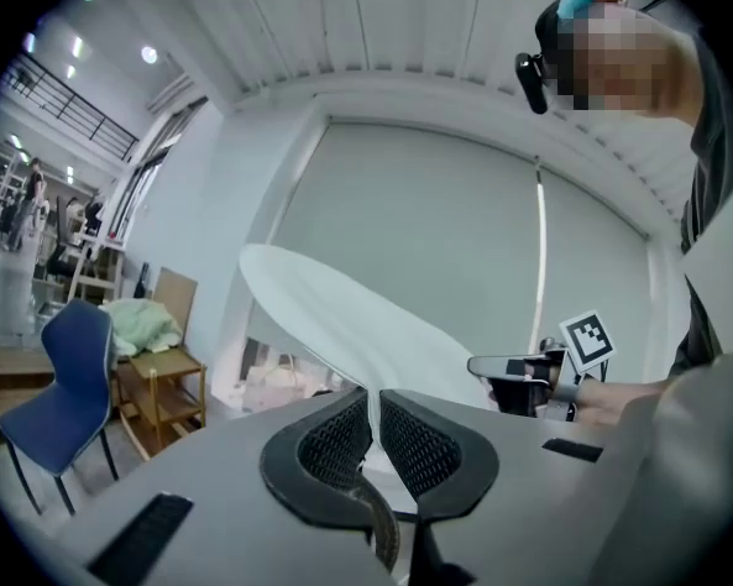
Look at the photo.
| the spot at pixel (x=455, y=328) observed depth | 904 mm |
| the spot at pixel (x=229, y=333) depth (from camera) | 924 mm |
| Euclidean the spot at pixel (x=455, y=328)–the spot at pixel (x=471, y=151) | 1208 mm |
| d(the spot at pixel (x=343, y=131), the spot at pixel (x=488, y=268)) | 1418 mm |
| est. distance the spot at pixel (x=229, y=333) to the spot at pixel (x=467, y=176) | 1745 mm |
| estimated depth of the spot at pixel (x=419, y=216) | 1004 mm |
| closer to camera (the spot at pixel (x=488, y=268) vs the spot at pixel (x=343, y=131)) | The spot at pixel (x=488, y=268) |
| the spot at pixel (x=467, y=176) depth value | 999 mm |
